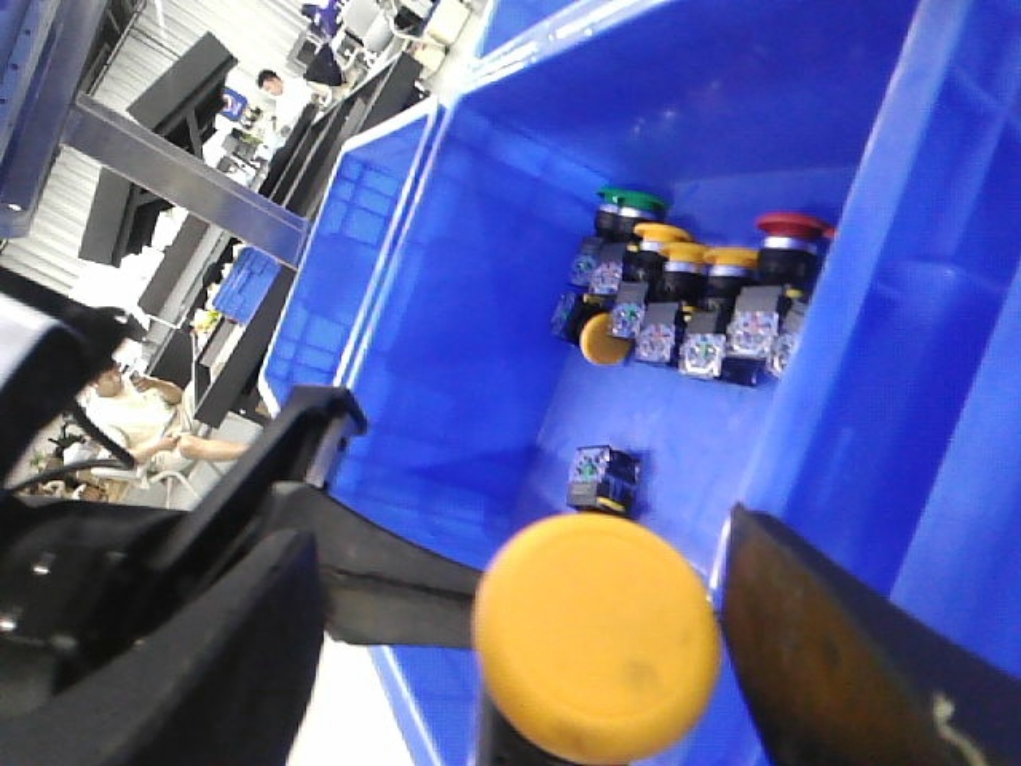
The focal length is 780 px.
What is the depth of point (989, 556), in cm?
13.2
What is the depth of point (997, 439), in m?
0.137
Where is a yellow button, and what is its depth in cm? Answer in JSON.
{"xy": [597, 637], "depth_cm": 10.6}
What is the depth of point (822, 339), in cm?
18.5
